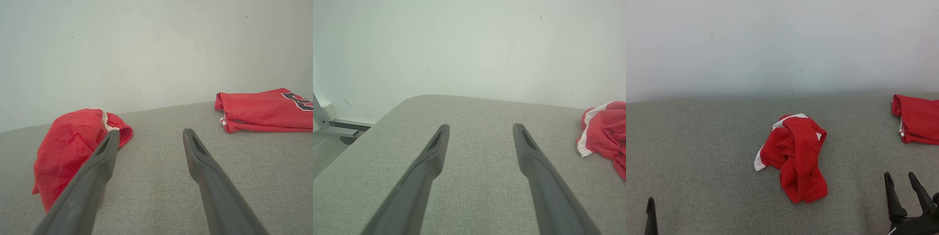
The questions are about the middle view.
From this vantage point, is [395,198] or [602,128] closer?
[395,198]

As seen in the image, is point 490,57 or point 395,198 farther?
point 490,57

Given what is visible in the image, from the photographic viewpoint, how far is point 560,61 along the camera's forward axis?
0.58m

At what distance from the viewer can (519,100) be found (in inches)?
26.58

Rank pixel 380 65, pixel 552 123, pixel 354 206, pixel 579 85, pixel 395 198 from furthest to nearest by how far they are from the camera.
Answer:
pixel 380 65
pixel 579 85
pixel 552 123
pixel 354 206
pixel 395 198

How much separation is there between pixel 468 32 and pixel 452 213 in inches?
22.84

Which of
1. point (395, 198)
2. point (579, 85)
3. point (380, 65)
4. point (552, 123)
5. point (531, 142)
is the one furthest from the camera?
point (380, 65)

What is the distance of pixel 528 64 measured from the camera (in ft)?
1.98

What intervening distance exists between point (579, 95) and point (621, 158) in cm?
43.4

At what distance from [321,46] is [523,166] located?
1001 millimetres

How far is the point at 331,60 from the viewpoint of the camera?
0.75 metres

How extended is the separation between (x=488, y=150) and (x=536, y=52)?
18.01 inches

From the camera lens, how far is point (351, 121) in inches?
35.00

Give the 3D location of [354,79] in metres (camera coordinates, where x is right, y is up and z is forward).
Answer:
(-0.535, 0.178, 0.774)

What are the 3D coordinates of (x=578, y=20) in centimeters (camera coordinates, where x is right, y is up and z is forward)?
(36.2, 32.3, 50.9)

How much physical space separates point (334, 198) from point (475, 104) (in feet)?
1.19

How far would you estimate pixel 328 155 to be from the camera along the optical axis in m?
0.78

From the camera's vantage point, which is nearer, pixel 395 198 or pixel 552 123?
pixel 395 198

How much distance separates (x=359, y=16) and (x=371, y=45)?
0.350 ft

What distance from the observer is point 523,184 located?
0.25 metres

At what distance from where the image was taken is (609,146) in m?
0.27

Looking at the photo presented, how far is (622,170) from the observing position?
249mm

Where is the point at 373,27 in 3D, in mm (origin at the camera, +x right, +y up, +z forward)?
(-375, 352, 647)
